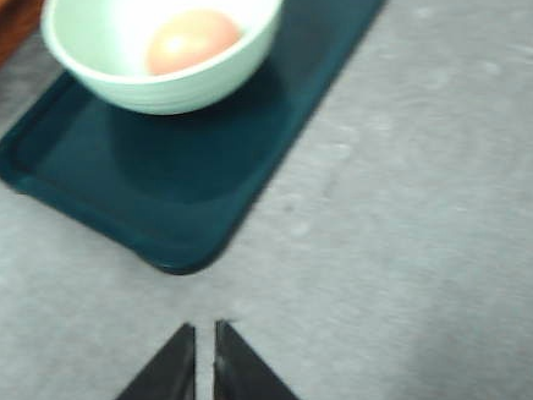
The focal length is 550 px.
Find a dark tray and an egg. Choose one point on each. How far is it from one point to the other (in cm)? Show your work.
Dark tray: at (166, 184), depth: about 30.9 cm
Egg: at (197, 34), depth: about 30.4 cm
Gap across the image: about 8.4 cm
Depth gap = 30.9 - 30.4 = 0.5 cm
Distance = sqrt(gap across the image^2 + depth gap^2) = sqrt(8.4^2 + 0.5^2) = 8.4 cm
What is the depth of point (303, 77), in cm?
33.1
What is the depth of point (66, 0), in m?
0.323
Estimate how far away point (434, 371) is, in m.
0.239
